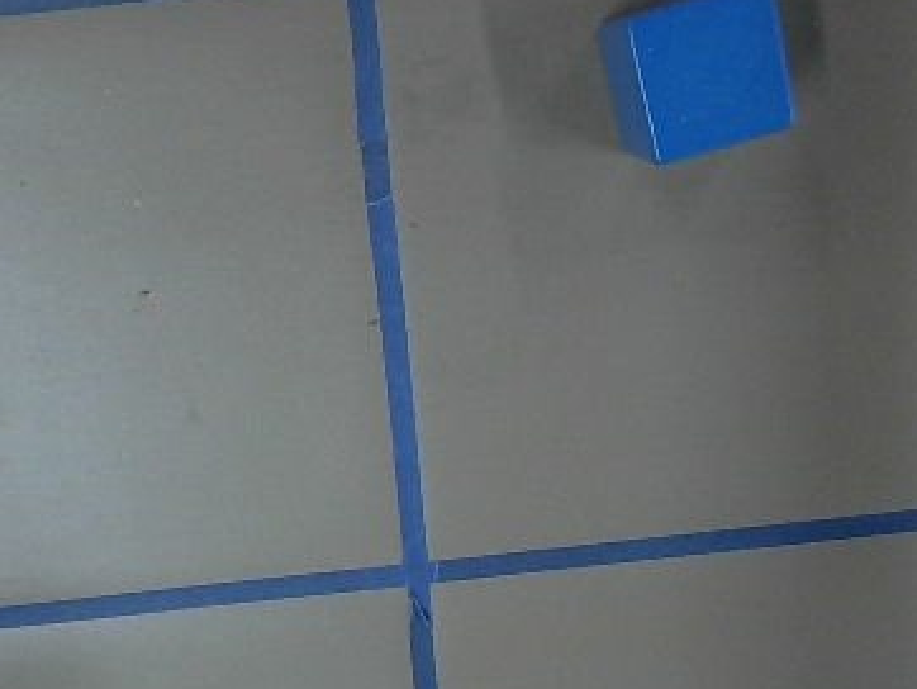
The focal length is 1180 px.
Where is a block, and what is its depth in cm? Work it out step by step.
Location: (695, 64)
Edges: (614, 96), (783, 54)
Apparent size = √((783 - 614)² + (96 - 54)²) = 174 px
True size ≈ 6.0 cm
Distance from the camera = focal length · true size / apparent size = 1180 · 6.0 / 174 = 40.7 cm
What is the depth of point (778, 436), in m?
0.483
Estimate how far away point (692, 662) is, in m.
0.512
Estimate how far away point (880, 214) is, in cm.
45.7
